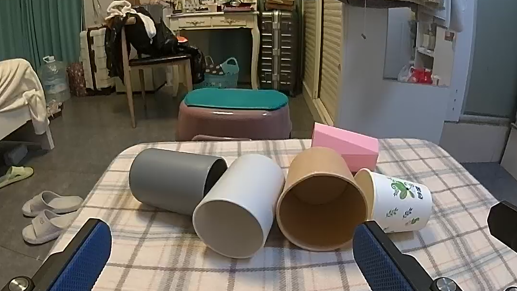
Could you check which is nearer to the camera, the grey cup @ <165, 178> or the white cup @ <232, 220>? Use a full sentence. -> Comparing the grey cup @ <165, 178> and the white cup @ <232, 220>, the smaller distance from the camera belongs to the white cup.
Measure the width of the white cup @ <232, 220> from the image. Answer in mm. Roughly is fine. Use a full sentence. -> The physical width of the white cup @ <232, 220> comes out to 65 mm.
I'm trying to tell which is farther from the camera, the tan cup @ <320, 207> or the teal cushion. Use a full sentence. -> Ranking the tan cup @ <320, 207> and the teal cushion by depth, the farther comes out as the teal cushion.
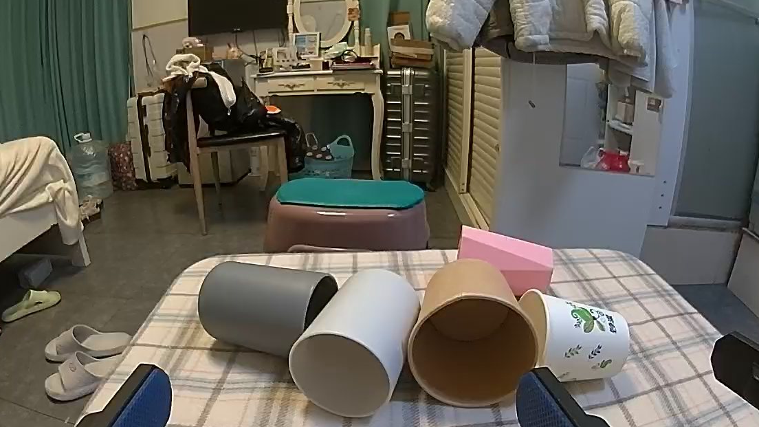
Could you check which is nearer to the camera, the teal cushion or the tan cup @ <470, 344>? Use a full sentence. -> Comparing the teal cushion and the tan cup @ <470, 344>, the smaller distance from the camera belongs to the tan cup.
I'm trying to tell which is farther from the camera, the white cup @ <348, 357> or the grey cup @ <256, 307>. Use a full sentence. -> Ranking the white cup @ <348, 357> and the grey cup @ <256, 307> by depth, the farther comes out as the grey cup.
